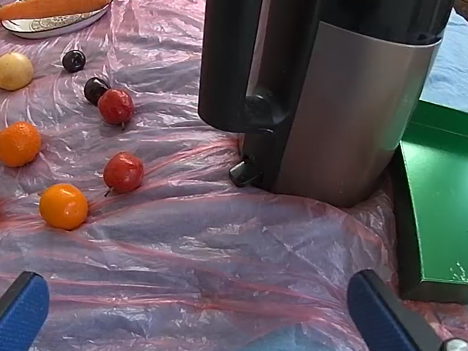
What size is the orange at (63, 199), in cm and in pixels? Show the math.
True span ≈ 3.6 cm
Edges: (63, 183), (63, 230)
Apparent span = 230 - 183 = 47 px
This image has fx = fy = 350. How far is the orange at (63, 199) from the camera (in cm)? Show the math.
Distance = focal length · true span / apparent span = 350 · 3.6 / 47 = 26.8 cm
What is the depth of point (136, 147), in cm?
31.2
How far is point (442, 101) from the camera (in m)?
0.374
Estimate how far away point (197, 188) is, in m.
0.281
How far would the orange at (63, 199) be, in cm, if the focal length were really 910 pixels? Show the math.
Distance = focal length · true span / apparent span = 910 · 3.6 / 47 = 69.7 cm
